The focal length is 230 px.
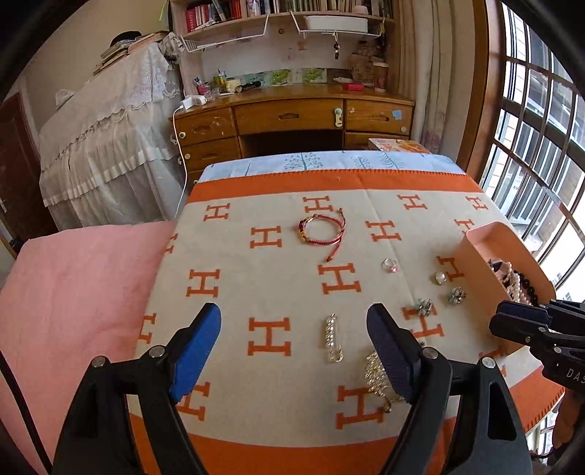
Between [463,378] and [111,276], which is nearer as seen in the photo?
[463,378]

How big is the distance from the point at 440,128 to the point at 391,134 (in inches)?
10.17

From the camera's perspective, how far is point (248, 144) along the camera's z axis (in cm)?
103.3

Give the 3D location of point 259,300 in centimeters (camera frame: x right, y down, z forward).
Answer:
(-3.6, 6.1, 25.5)

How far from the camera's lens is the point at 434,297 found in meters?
0.232

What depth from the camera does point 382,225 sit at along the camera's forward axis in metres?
0.322

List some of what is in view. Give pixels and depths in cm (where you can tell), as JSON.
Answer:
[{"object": "wooden desk", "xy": [293, 121], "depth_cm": 89.8}, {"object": "pink cloth", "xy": [73, 285]}, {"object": "ring", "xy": [390, 265]}, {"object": "red cord bracelet", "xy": [322, 230]}, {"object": "barred window", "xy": [541, 146]}, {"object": "rhinestone clip", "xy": [332, 338], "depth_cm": 21.7}]

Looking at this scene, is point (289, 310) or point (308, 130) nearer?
point (289, 310)

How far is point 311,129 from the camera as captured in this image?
36.47 inches

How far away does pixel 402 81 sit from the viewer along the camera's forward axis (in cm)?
79.8

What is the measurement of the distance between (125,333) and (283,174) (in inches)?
18.89

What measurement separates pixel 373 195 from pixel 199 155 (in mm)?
967

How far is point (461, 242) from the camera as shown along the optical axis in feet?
0.801

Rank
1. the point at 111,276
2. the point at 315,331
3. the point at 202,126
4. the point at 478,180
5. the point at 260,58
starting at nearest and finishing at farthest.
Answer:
the point at 315,331 < the point at 111,276 < the point at 478,180 < the point at 202,126 < the point at 260,58

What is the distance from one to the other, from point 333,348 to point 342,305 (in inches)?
2.04

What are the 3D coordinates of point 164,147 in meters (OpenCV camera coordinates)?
(-0.685, -0.548, 0.991)

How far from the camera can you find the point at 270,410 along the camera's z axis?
171mm

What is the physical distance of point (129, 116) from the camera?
2.568 ft
